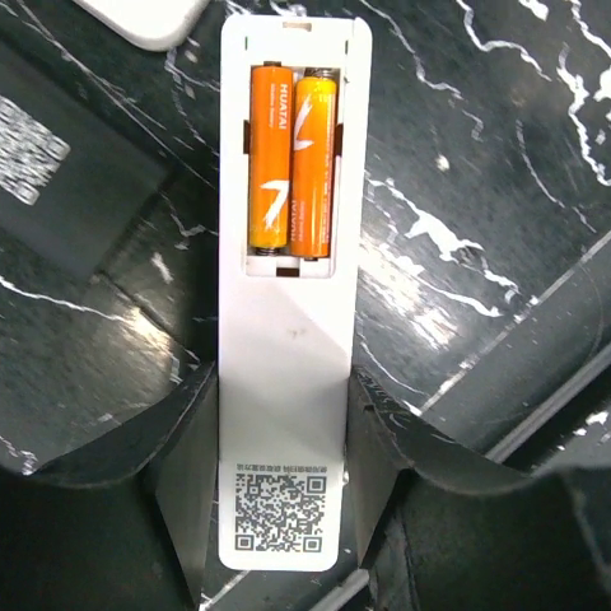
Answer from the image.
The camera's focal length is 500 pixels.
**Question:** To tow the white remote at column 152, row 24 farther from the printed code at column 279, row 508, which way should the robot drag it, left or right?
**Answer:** left

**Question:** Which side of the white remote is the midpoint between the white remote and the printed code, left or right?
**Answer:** right

